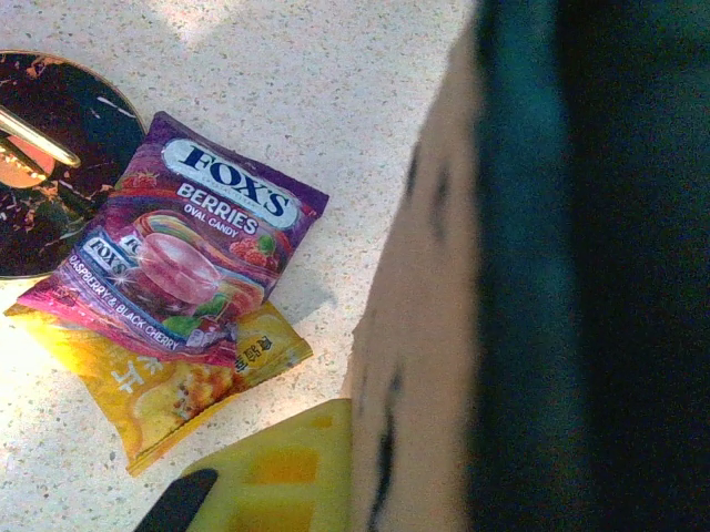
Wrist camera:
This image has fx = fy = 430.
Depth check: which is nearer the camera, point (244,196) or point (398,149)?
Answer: point (244,196)
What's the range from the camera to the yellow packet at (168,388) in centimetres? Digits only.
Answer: 27.0
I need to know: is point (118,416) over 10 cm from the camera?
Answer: yes
